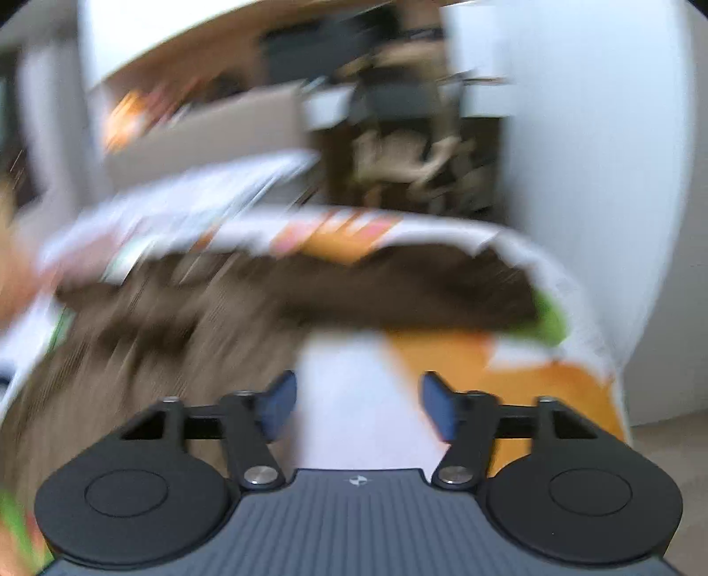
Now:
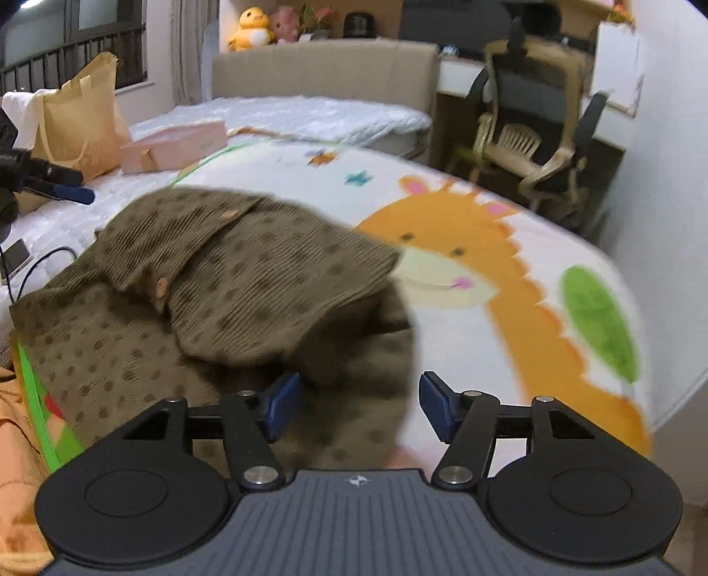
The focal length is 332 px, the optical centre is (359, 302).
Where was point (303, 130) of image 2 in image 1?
[194, 205]
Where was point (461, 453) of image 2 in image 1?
on the gripper
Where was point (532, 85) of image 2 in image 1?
[402, 89]
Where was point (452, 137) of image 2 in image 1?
[342, 164]
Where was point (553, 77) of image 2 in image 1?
[418, 75]
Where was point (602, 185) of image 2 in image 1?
[497, 159]
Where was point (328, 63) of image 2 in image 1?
[208, 130]
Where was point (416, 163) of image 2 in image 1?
[314, 201]
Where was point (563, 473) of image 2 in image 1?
on the gripper
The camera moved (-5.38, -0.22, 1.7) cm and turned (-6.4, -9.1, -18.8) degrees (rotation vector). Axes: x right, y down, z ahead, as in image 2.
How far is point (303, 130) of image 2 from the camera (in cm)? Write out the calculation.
In image 1: (194, 205)
Lens distortion: too large to triangulate
Depth by eye ≈ 84.0 cm
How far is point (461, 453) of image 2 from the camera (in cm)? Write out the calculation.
In image 1: it moves with the camera, so can't triangulate
Depth by eye ≈ 6.4 cm
